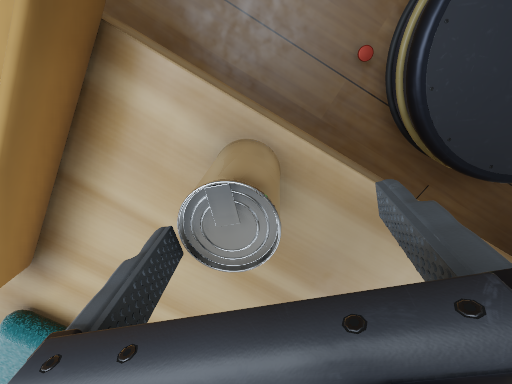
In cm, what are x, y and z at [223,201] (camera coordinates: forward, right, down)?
(15.0, -1.7, 0.5)

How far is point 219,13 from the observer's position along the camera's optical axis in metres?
0.826

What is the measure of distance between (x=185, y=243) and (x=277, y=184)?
71 mm

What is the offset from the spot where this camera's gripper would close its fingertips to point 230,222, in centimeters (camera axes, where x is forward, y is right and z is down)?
(0.0, -2.2, 0.1)

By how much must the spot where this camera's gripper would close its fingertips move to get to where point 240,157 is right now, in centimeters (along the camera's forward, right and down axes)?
(3.1, -1.9, -3.8)

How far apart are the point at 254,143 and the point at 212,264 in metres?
0.104

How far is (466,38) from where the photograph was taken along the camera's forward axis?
0.588 meters

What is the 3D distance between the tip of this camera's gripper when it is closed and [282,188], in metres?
0.098

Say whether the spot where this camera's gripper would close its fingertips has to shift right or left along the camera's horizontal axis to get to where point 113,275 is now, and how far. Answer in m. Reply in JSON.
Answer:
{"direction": "left", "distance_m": 0.071}

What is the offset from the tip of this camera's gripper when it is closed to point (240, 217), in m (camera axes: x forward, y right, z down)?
(0.000, -0.017, -0.002)

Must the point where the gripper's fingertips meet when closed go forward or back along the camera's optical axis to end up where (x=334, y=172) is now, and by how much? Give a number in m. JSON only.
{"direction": "forward", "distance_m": 0.086}

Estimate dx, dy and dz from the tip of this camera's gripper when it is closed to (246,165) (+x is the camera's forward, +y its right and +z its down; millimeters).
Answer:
(17, -14, -32)

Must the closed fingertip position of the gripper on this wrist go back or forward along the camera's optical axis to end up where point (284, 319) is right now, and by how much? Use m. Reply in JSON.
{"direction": "back", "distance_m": 0.094}

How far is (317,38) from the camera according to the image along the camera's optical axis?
832 mm

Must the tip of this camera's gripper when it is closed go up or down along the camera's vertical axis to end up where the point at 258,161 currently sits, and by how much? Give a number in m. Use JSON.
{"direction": "up", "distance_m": 0.036}

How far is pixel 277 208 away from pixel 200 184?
0.044 meters

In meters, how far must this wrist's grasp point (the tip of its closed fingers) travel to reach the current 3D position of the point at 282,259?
0.135

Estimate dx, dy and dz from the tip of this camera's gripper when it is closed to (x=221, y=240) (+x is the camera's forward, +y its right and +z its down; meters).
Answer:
(0.007, -0.028, 0.012)

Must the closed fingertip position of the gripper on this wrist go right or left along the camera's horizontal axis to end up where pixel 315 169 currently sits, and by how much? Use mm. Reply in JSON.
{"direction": "right", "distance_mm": 42}

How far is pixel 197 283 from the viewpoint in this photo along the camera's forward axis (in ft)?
0.981
